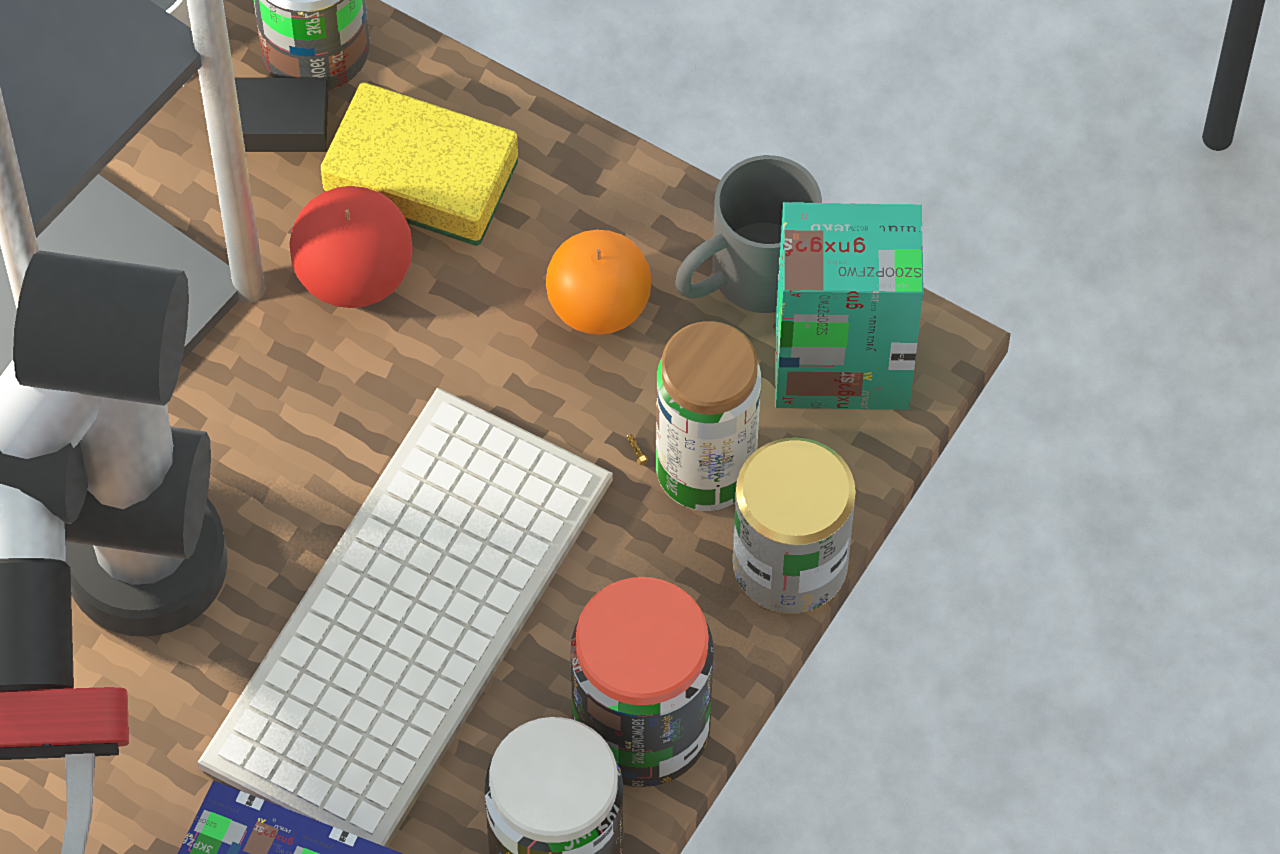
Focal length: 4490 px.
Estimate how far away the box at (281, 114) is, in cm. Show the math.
Real size ≈ 5.0 cm
Edges: (281, 77), (281, 151)
Size in pixels = 151 - 77 = 74 px
Depth = focal length · real size / size in pixels = 4490 · 5.0 / 74 = 303.4 cm
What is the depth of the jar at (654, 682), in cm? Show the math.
Real size ≈ 8.4 cm
Edges: (571, 682), (711, 682)
Size in pixels = 711 - 571 = 140 px
Depth = focal length · real size / size in pixels = 4490 · 8.4 / 140 = 269.4 cm
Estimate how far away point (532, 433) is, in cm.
291.8
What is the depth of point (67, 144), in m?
2.661
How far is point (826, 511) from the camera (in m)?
2.770
